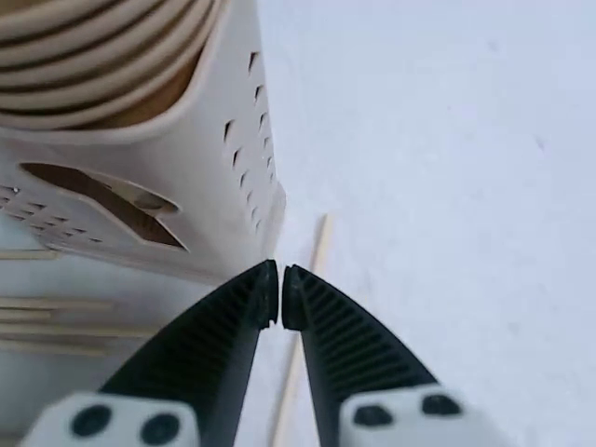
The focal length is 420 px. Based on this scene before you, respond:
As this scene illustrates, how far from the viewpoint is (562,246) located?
24.1cm

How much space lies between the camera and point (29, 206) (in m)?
0.18

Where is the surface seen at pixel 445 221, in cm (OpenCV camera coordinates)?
(8.3, -0.2, 25.0)

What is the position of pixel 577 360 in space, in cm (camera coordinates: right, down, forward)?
(14.1, 7.1, 21.9)

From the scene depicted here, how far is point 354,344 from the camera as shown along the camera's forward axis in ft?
0.33

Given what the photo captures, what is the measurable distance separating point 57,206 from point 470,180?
221 millimetres

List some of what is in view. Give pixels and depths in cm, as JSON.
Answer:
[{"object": "basket", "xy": [186, 177], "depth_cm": 11.7}]

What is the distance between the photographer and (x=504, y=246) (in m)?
0.24

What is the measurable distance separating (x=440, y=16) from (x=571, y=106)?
0.11 metres

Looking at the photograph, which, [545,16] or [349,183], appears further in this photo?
[545,16]

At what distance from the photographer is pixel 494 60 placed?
0.29 meters

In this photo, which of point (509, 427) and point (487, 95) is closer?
point (509, 427)

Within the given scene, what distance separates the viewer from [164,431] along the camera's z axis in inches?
2.80

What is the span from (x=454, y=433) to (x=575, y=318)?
0.20 m

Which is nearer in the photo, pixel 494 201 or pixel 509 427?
pixel 509 427

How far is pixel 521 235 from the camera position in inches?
9.63

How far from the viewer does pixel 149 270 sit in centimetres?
24.5

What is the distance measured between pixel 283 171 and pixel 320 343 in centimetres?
17.7
